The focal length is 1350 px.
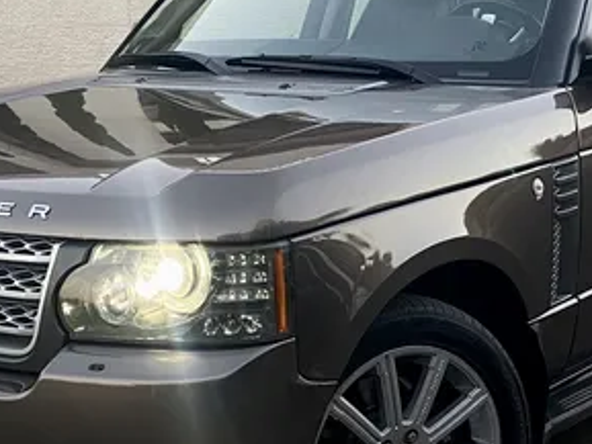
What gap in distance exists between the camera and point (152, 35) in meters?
4.53

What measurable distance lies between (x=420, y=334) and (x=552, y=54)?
1.05 m

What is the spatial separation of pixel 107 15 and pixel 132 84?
633 centimetres

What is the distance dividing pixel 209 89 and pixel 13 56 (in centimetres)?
649

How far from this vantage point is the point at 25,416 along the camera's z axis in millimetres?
2759

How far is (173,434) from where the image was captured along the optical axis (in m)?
2.69

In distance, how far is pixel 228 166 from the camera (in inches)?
112

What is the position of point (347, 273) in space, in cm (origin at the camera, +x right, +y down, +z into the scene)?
(11, 11, 290)

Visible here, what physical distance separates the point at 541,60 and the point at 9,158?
5.04ft

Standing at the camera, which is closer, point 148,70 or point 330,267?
point 330,267

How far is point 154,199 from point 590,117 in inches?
59.1

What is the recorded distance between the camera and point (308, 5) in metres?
4.24

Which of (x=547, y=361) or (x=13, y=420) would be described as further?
(x=547, y=361)

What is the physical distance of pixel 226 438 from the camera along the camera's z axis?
2.71 metres

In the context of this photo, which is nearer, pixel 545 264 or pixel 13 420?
pixel 13 420

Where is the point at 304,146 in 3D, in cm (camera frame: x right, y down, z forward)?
(2, -17, 302)

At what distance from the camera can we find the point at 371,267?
2.96m

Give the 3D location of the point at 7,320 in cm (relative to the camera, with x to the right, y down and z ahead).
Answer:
(-60, 21, 284)

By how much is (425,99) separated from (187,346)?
114 centimetres

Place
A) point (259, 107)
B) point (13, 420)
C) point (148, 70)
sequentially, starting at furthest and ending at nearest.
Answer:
point (148, 70)
point (259, 107)
point (13, 420)

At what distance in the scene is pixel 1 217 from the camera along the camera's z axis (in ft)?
9.24

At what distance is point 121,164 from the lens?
9.55 ft

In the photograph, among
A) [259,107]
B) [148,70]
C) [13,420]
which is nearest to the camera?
[13,420]
